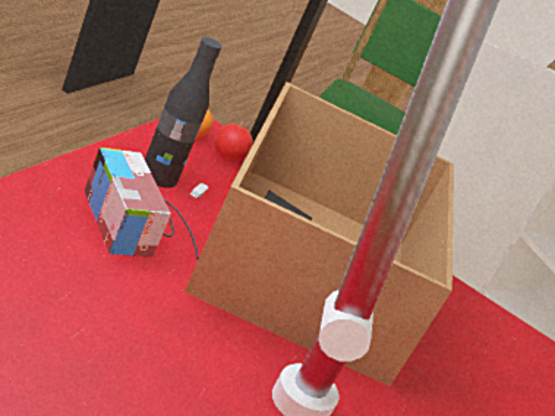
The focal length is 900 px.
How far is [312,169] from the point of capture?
1.49m

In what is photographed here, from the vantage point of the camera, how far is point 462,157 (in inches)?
93.51

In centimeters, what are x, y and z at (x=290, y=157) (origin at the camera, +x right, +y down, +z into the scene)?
(2.2, -8.3, 149.1)

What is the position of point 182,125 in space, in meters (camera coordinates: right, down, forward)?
(-0.137, -0.119, 1.310)

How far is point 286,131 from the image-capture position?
1472mm

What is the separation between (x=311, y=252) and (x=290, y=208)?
22.9cm

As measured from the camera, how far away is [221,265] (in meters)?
1.14

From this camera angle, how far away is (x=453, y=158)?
237.7 cm

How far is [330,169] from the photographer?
148.7 cm

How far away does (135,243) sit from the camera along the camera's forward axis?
1.18 meters

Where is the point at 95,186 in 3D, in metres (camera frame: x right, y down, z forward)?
(-0.246, -0.028, 1.232)

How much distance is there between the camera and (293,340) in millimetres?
1174

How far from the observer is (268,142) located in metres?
1.49
